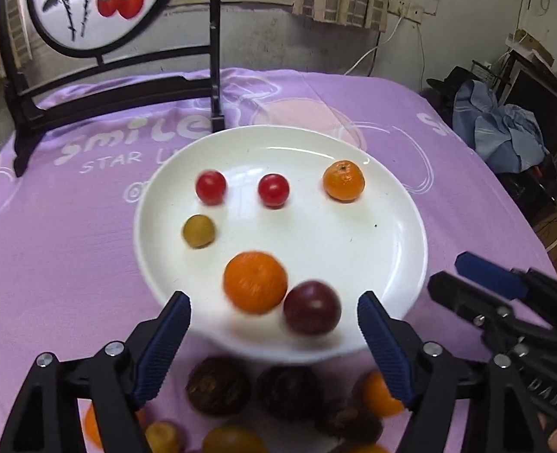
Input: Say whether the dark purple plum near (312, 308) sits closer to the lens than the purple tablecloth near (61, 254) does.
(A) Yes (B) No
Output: (A) Yes
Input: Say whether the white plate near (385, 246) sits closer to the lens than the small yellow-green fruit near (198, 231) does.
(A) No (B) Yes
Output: (A) No
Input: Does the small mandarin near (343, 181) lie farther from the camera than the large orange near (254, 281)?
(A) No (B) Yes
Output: (B) Yes
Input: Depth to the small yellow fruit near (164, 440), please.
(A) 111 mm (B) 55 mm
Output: (A) 111 mm
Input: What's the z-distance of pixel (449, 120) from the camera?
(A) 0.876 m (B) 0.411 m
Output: (A) 0.876 m
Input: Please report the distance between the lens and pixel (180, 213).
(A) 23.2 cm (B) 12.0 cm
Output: (A) 23.2 cm
